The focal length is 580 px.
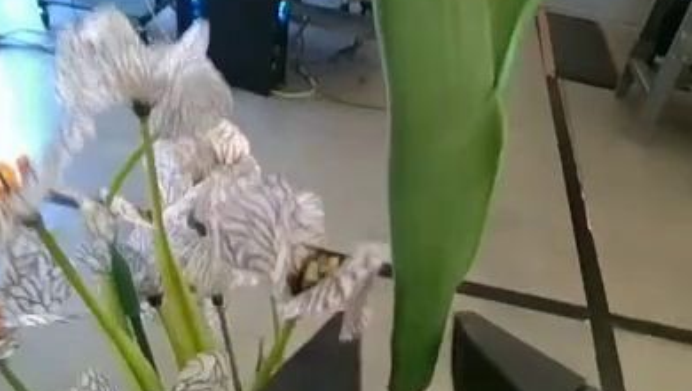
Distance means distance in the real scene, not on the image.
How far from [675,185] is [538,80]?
1.143m

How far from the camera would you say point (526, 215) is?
225.4 centimetres

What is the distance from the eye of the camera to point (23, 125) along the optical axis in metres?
2.294

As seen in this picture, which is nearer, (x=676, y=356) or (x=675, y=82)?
(x=676, y=356)

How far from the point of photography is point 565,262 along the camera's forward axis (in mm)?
2037

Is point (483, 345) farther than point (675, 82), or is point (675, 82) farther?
point (675, 82)

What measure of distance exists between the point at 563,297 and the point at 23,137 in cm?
204.9

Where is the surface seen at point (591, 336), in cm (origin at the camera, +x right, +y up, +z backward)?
(76.2, -43.7, -172.8)

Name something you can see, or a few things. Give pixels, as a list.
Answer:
- white-blossomed sprig (141, 221)

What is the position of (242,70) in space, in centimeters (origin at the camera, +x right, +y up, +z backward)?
(-48.9, 58.8, -279.4)

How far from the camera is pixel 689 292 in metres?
1.987

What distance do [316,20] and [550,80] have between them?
153.1 cm

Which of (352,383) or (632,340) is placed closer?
(352,383)

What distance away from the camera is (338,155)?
2.442 meters

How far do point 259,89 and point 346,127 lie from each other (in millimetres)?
489

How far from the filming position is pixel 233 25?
106.22 inches

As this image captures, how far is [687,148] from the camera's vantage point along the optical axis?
9.895ft

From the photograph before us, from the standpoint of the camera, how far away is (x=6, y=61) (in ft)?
8.943
